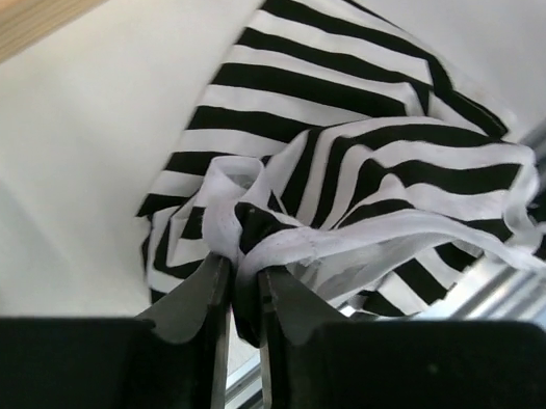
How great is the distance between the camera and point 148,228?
1.019 feet

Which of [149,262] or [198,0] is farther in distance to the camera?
[198,0]

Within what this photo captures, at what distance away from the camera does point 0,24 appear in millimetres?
267

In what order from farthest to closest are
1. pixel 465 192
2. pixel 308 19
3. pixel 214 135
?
pixel 308 19
pixel 214 135
pixel 465 192

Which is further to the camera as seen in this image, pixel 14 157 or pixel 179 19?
pixel 179 19

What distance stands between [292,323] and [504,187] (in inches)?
11.10

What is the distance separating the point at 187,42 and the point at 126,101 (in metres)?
0.070

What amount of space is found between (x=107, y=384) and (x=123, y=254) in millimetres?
294

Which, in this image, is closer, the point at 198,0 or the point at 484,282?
the point at 198,0

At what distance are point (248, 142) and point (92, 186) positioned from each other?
126mm

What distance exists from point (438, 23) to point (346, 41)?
0.306ft

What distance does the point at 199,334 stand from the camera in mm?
66

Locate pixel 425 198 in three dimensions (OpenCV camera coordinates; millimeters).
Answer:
(104, -4, 280)

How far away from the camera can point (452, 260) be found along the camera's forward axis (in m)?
0.325

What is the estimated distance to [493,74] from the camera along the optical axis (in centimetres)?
37.5

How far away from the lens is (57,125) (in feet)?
1.000

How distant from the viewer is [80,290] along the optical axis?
0.299m

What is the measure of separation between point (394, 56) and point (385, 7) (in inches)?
2.15

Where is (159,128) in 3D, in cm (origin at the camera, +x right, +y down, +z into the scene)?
(-9.1, -6.1, 31.8)

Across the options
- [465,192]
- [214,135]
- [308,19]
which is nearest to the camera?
[465,192]

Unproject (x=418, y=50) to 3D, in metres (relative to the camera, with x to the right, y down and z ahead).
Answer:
(0.124, -0.132, 0.350)

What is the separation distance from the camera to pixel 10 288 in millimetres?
291

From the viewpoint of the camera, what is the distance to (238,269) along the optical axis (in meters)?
0.123
